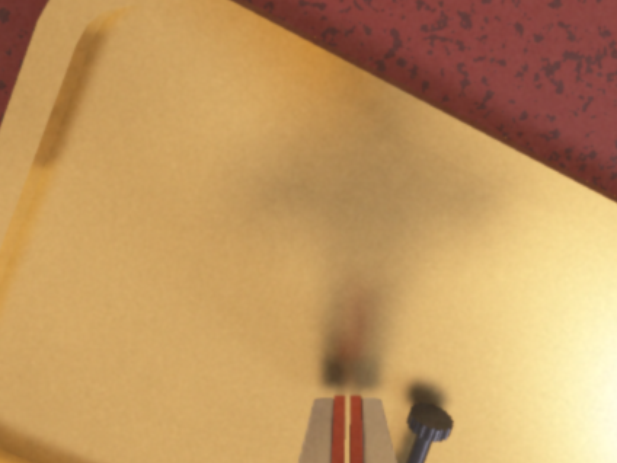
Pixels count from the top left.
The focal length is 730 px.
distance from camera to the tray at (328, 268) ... 15 cm
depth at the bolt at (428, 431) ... 15 cm
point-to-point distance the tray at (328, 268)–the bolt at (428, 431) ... 4 cm
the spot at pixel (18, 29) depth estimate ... 14 cm
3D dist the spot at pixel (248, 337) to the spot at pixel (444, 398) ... 4 cm
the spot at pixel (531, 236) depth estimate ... 14 cm
